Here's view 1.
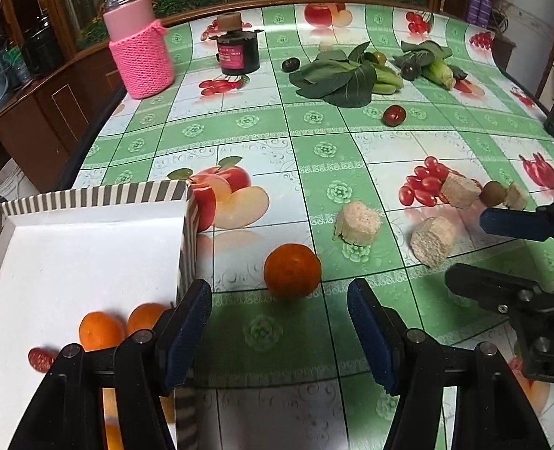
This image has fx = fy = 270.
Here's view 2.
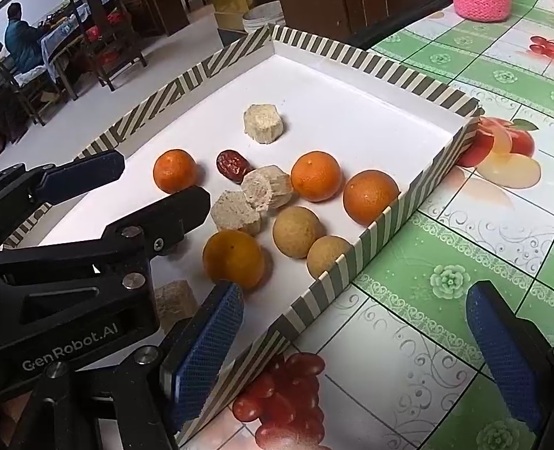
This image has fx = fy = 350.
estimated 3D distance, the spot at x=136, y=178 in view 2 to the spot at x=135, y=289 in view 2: 20.3 cm
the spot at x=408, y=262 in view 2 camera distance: 17.6 cm
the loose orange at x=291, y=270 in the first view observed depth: 14.0 cm
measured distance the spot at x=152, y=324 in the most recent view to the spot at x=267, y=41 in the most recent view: 29.7 cm
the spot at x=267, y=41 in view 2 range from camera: 30.8 cm
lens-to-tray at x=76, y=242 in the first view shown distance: 17.4 cm
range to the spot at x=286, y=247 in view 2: 18.5 cm
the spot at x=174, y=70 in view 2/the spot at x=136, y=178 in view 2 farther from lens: the spot at x=174, y=70 in view 2
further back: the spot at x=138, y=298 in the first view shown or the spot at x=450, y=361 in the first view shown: the spot at x=138, y=298 in the first view shown
